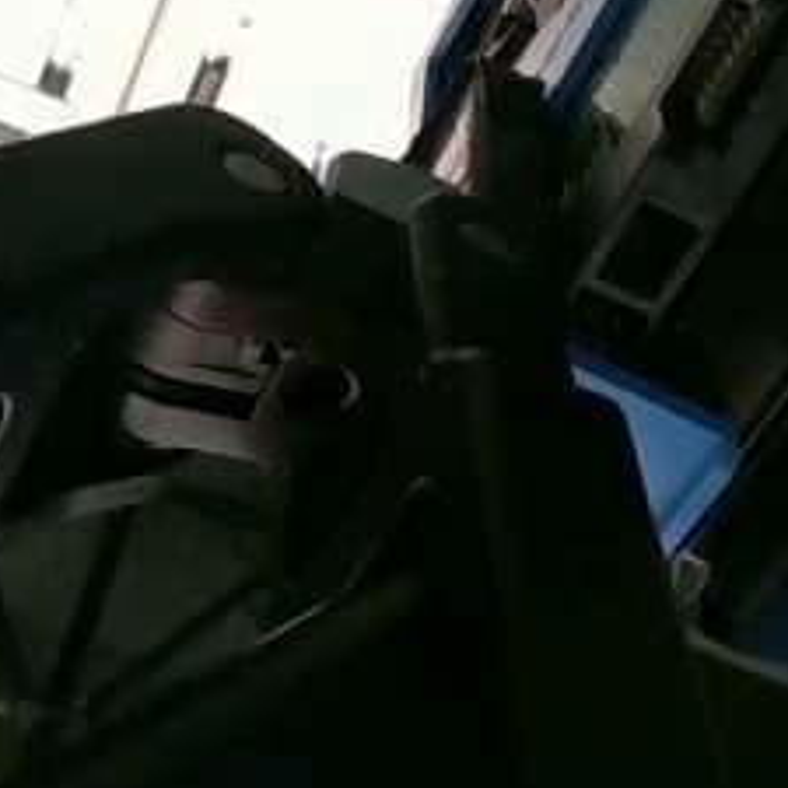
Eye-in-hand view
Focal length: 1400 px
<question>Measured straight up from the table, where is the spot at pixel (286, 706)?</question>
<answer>13.1 inches</answer>
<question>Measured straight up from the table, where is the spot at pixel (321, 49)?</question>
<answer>0.0 inches</answer>
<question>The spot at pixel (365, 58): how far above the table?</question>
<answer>0.0 inches</answer>
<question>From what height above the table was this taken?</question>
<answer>15.2 inches</answer>
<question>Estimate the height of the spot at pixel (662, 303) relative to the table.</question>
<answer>11.1 inches</answer>
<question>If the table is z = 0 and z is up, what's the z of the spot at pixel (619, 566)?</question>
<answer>12.6 inches</answer>
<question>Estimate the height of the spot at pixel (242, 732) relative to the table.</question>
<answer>13.2 inches</answer>
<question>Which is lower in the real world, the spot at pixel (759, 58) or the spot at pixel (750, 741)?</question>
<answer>The spot at pixel (759, 58)</answer>
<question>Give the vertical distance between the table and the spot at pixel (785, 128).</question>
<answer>11.1 inches</answer>
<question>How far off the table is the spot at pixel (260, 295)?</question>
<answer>11.5 inches</answer>
